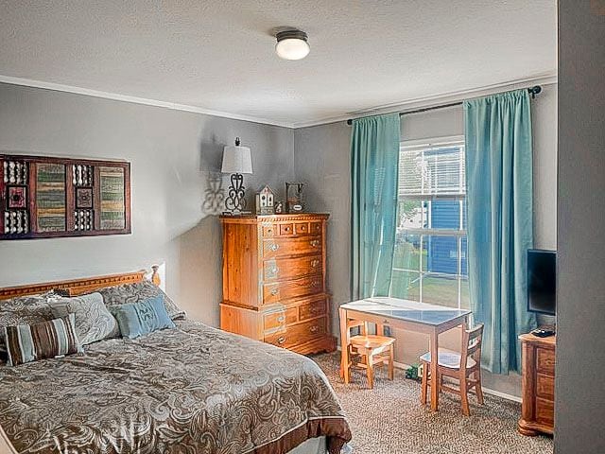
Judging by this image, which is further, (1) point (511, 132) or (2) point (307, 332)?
(2) point (307, 332)

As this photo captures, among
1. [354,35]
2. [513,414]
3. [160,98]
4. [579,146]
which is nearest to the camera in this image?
[579,146]

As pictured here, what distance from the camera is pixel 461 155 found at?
4.16 m

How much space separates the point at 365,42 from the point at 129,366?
2310mm

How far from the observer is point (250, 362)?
9.23 ft

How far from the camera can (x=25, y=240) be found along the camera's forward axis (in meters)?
3.58

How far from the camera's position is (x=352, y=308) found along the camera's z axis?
421 cm

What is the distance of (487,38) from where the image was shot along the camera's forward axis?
2.71 m

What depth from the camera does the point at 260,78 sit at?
3.56 meters

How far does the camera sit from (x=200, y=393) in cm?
240

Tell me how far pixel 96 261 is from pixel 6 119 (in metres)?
1.25

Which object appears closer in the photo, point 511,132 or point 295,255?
point 511,132

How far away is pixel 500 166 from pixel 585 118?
2.88 m

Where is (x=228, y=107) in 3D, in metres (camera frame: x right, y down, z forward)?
(-0.71, -1.14, 4.58)

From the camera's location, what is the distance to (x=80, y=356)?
3002 millimetres

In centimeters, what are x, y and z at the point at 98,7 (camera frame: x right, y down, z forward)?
(-95, -103, 225)

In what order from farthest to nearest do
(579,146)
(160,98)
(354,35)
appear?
(160,98) → (354,35) → (579,146)

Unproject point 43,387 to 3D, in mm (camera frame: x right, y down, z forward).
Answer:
(-1325, 821, 2467)

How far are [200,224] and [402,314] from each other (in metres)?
2.10

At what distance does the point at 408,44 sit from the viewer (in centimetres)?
281

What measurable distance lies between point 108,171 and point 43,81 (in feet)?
2.65

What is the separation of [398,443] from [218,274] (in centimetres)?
243
